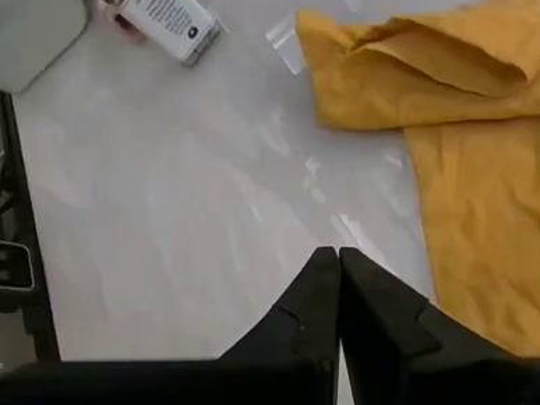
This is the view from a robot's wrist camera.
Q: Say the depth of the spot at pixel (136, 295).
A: 315mm
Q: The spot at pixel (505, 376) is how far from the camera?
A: 35mm
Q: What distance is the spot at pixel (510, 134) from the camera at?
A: 212mm
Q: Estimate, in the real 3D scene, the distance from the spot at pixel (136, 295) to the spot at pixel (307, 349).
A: 275mm
